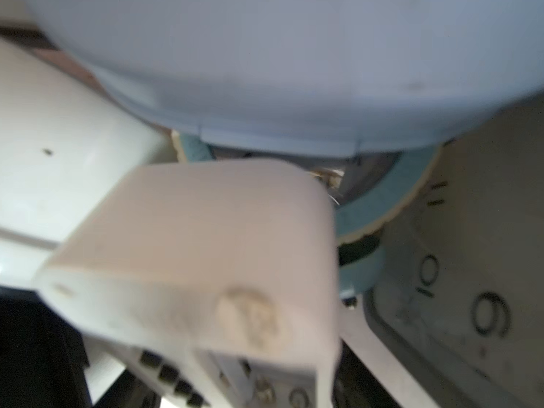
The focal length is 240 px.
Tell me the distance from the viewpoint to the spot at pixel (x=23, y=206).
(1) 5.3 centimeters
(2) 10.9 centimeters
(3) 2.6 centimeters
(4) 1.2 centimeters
(1)
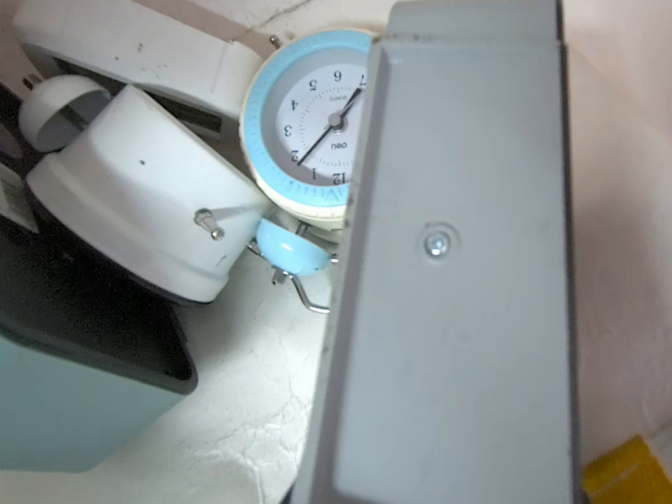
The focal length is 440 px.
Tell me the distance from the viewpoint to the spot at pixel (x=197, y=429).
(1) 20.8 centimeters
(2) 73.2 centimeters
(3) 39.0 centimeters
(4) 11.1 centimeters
(1)
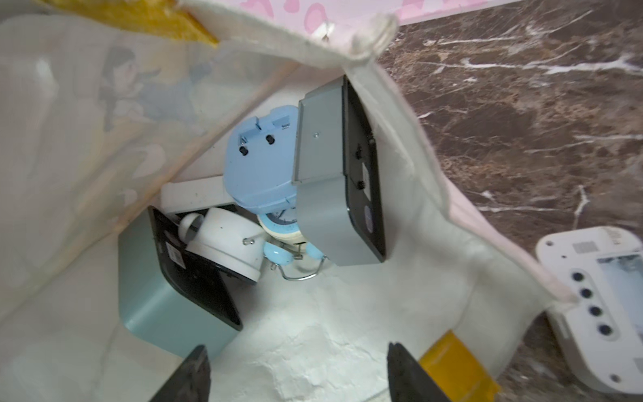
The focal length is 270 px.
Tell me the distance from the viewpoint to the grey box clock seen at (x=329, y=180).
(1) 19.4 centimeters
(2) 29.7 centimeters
(1)
